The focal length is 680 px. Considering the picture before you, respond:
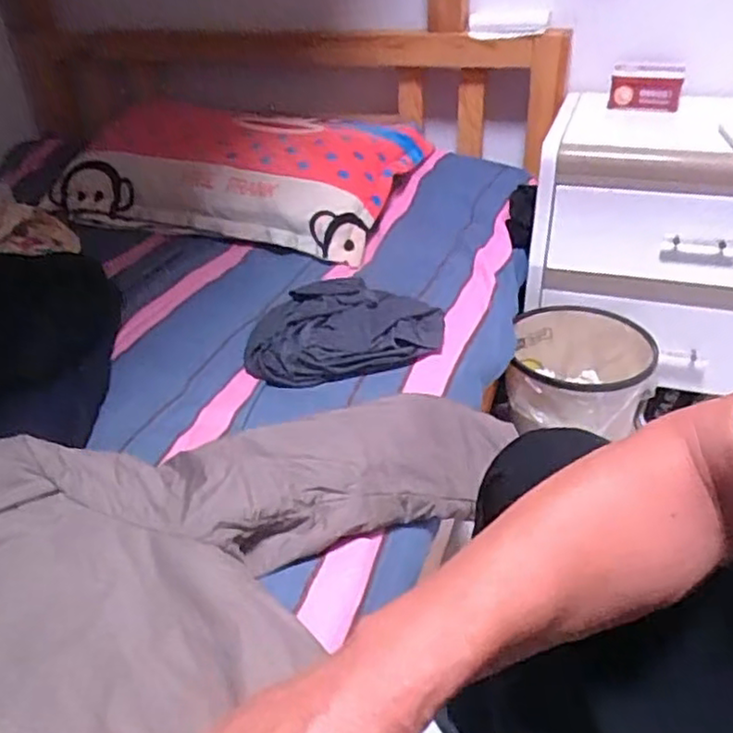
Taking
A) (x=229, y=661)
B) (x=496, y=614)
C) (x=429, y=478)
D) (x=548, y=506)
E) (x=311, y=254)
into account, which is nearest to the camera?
(x=496, y=614)

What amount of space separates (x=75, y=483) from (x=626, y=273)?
88.8 cm

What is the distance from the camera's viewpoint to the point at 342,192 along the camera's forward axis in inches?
45.93

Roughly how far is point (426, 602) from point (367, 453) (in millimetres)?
344

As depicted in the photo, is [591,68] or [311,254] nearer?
[311,254]

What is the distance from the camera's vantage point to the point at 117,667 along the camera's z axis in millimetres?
469

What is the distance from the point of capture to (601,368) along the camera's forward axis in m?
1.162

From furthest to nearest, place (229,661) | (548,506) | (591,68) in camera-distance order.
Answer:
(591,68), (229,661), (548,506)

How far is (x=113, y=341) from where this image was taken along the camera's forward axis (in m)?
0.972

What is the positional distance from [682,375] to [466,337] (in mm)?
461

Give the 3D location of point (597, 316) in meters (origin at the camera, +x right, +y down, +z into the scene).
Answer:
(0.389, -0.085, 1.137)

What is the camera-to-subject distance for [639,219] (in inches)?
41.72

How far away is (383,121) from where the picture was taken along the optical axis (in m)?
1.355

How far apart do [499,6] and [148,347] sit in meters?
0.868

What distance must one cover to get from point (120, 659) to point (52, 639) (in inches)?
2.07

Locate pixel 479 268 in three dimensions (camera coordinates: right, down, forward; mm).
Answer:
(184, -158, 1096)

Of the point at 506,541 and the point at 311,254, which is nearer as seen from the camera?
the point at 506,541

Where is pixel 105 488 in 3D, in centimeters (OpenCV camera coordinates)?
(-23.5, 11.0, 61.0)

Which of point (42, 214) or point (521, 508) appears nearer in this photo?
point (521, 508)

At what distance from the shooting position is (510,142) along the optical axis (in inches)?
54.53

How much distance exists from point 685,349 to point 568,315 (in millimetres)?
197

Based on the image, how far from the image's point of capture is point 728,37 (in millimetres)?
1224

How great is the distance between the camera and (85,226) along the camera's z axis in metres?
1.266
